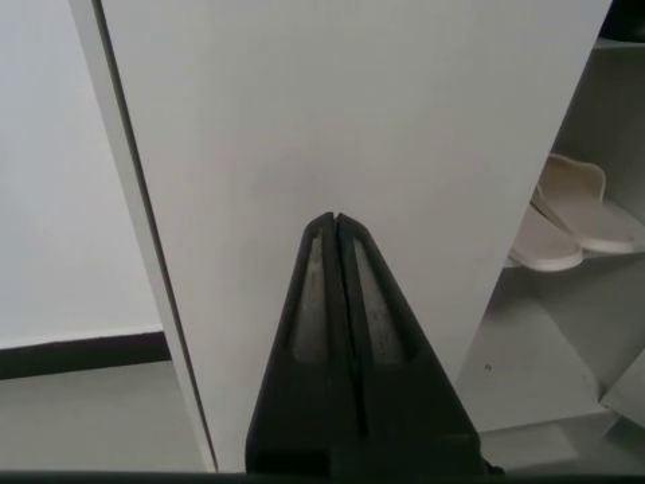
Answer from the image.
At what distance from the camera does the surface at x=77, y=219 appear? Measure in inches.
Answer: The camera is 23.1 in from the surface at x=77, y=219.
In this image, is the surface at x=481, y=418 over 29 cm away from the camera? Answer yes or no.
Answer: Yes
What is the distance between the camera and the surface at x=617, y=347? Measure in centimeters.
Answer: Looks like 58.1 cm.
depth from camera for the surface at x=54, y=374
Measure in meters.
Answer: That's 0.730 m.
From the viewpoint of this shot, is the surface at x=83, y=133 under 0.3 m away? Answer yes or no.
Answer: No
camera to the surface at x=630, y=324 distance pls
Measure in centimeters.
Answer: 55.9 cm or so.
